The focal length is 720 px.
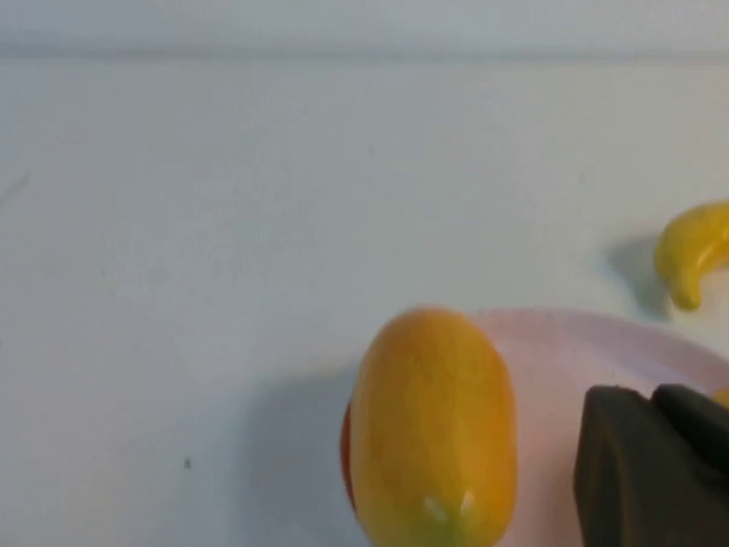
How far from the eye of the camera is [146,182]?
0.477 metres

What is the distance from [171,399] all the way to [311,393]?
0.060m

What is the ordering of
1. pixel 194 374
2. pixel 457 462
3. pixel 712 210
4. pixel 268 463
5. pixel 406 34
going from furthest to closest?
1. pixel 406 34
2. pixel 712 210
3. pixel 194 374
4. pixel 268 463
5. pixel 457 462

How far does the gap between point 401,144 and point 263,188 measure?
12.2cm

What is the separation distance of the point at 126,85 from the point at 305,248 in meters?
0.296

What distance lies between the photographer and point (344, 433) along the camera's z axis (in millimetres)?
281

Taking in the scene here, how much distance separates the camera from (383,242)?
0.427 meters

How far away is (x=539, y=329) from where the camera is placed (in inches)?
13.37

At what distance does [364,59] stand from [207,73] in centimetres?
14.0

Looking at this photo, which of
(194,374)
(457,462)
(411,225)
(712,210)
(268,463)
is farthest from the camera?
(411,225)

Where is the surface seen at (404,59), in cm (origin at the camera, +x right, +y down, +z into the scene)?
(3.6, -19.3, 65.9)

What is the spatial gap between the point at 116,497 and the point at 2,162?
313mm

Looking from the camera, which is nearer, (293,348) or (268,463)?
(268,463)

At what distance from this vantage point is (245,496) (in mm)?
269

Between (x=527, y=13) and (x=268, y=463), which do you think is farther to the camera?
(x=527, y=13)

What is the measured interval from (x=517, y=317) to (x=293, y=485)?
133 mm

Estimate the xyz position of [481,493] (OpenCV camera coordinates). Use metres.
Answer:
(0.032, 0.060, 0.196)

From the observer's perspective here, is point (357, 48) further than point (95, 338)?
Yes

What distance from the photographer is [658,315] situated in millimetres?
370

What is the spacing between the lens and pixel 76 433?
0.963 ft

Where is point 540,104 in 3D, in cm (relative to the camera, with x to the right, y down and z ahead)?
(14.8, -14.2, 61.5)

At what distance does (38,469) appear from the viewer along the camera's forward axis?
278 mm

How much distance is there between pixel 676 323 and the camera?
36.4cm
